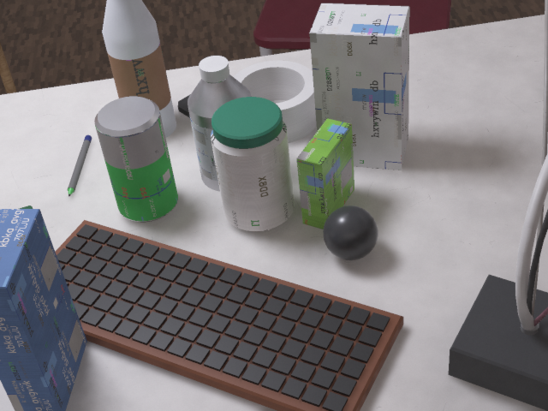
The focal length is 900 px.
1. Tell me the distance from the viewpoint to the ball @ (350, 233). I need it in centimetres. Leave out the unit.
84.8
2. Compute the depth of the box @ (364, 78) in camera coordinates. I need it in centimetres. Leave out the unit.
91.0
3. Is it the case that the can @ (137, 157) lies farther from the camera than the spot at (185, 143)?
No
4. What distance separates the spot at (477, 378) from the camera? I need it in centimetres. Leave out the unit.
75.2
